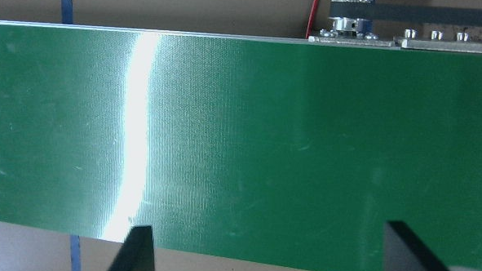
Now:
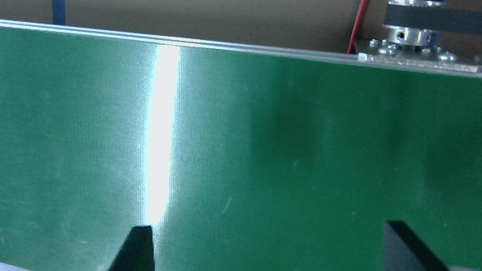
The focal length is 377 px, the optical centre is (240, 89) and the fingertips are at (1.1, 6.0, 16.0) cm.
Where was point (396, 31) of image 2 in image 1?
[338, 21]
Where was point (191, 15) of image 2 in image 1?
[178, 15]
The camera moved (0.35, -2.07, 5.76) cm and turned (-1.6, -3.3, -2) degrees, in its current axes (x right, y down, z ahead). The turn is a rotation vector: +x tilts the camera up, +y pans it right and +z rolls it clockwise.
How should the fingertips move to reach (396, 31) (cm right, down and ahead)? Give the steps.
Match in image 1: (338, 21)
Lens distortion: small
Corrected for the turn = (338, 21) rotated by (1.6, 3.3, 2) degrees = (365, 13)
Disparity in x = 365 - 396 = -31 px
Pixels from centre = 365 - 240 = 125 px
Depth = (focal length * move right - pixels from centre * move ahead) / disparity = (377 * 0.35 - 125 * 5.76) / (-31) = (131.95 - 720) / (-31) = -588.05 / (-31) = 19.0 cm
Right of the camera = (x - centre x) * depth / focal length = (396 - 240) * 19.0 / 377 = 7.9 cm
Down from the camera = (y - centre y) * depth / focal length = (31 - 89) * 19.0 / 377 = -2.9 cm
Offset = (right, down, depth) - fingertips = (7.9, -2.9, 19.0) - (1.1, 6.0, 16.0) = (6.8, -8.9, 3.0) cm
Would the fingertips close on that exact spot? no
